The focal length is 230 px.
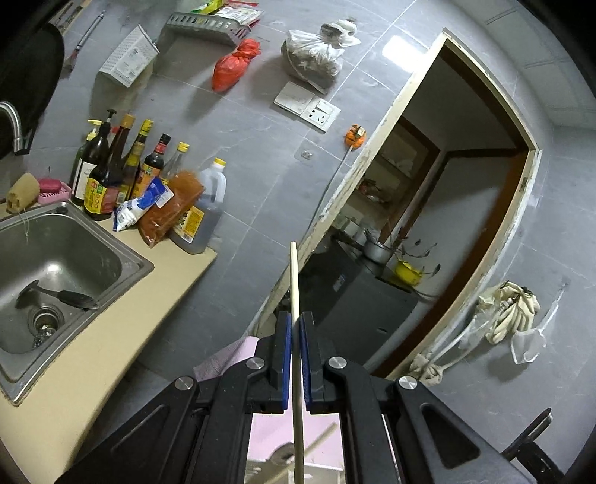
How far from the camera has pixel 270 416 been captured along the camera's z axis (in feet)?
0.95

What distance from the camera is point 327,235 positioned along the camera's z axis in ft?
6.46

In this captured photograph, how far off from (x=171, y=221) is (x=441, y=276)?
1.37 m

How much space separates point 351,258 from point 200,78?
3.588 ft

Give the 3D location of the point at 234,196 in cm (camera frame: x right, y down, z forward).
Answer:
(-17.0, -17.7, 61.6)

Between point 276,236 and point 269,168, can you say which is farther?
point 276,236

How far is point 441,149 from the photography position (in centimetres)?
163.1

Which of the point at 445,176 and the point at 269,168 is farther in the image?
the point at 445,176

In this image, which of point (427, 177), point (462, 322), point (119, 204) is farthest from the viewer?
point (427, 177)

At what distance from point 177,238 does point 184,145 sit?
10.26 inches

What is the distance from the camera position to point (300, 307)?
1520 mm

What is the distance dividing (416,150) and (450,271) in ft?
4.25

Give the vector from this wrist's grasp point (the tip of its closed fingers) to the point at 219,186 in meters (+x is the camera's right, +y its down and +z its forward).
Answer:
(-0.188, -0.218, 0.407)

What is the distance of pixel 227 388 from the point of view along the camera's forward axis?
67 mm

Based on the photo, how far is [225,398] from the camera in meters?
0.06

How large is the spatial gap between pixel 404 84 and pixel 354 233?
1.46 meters

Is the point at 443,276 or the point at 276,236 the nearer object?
the point at 276,236

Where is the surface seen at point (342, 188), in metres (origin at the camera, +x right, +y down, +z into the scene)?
(0.139, -0.203, 0.629)

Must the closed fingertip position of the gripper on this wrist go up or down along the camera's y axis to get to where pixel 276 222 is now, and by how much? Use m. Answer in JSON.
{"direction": "up", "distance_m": 0.141}

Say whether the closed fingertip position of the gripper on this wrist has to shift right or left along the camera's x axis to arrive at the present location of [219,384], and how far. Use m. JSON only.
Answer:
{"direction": "left", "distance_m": 0.028}

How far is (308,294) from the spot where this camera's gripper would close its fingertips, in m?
1.39

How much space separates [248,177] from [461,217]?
4.442 feet

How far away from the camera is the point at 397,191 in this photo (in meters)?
1.89

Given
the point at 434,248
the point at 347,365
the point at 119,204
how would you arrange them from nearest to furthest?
the point at 347,365
the point at 119,204
the point at 434,248

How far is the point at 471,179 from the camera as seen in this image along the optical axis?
1188mm

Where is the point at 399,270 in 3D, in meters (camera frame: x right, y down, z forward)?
(0.646, 0.068, 1.306)

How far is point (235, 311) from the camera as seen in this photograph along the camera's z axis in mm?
742
